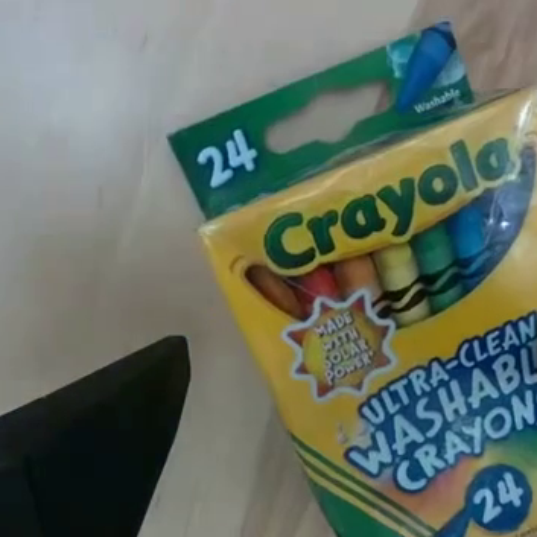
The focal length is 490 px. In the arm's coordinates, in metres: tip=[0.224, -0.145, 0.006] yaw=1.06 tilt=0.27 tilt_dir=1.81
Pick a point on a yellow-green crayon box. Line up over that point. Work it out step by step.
Yellow-green crayon box: pixel (405, 309)
Spot straight below the gripper: (363, 355)
Offset right in the picture ≈ 0.002 m
Offset up in the picture ≈ 0.014 m
Picture right, in the arm's axes = (cos(yaw), sin(yaw)) = (cos(1.06), sin(1.06)) = (0.489, 0.872)
Picture up, in the arm's axes = (-sin(yaw), cos(yaw)) = (-0.872, 0.489)
Move = offset right * picture right + offset up * picture up = 0.002 * (0.489, 0.872) + 0.014 * (-0.872, 0.489) = (-0.011, 0.009) m
New position = tip + move = (0.224, -0.145) + (-0.011, 0.009) = (0.213, -0.136) m
Distance to move = sqrt((-0.011)^2 + 0.009^2) = 0.014 m
Lined up already (within 0.02 m)? 0.014 < 0.02, so yes
